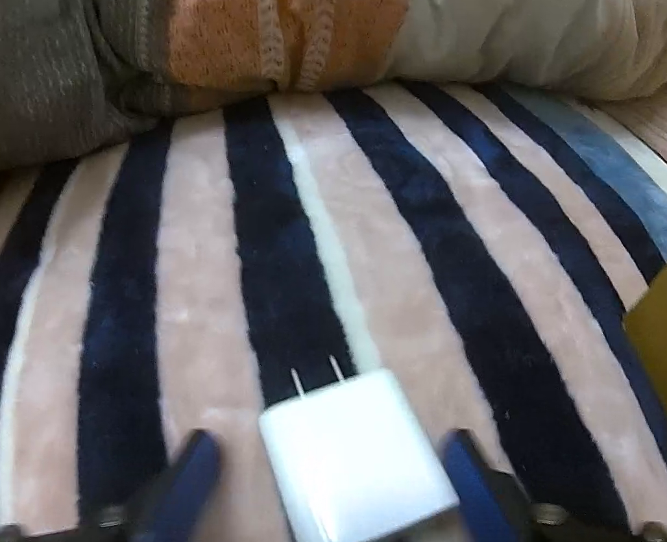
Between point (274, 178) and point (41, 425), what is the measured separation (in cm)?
15.4

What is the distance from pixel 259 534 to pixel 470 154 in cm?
22.0

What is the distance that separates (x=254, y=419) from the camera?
115mm

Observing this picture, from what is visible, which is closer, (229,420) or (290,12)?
(229,420)

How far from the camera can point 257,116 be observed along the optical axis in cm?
24.7

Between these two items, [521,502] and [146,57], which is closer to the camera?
[521,502]

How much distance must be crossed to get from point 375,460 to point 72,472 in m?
0.099

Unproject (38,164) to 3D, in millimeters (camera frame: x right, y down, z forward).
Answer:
(-211, -87, 222)

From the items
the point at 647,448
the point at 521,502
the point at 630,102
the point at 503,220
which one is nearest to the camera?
the point at 521,502

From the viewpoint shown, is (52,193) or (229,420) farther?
(52,193)

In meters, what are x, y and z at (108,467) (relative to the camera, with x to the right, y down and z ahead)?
(-0.072, 0.060, 0.100)

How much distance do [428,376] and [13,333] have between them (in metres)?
0.172

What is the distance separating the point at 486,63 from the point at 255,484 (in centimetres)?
30.3

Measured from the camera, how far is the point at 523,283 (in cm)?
15.6

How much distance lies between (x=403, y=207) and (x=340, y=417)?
115mm

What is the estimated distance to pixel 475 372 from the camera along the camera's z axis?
0.128 m

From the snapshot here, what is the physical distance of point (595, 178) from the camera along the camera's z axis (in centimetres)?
22.2

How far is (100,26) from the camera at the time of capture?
167 millimetres

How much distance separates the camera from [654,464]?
10.1cm

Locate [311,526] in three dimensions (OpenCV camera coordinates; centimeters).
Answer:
(-0.5, 5.9, 7.8)

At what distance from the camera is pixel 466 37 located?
0.732 feet

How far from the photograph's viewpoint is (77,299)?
14.3 cm

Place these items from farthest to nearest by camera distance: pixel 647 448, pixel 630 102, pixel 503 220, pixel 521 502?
pixel 630 102 > pixel 503 220 > pixel 647 448 > pixel 521 502
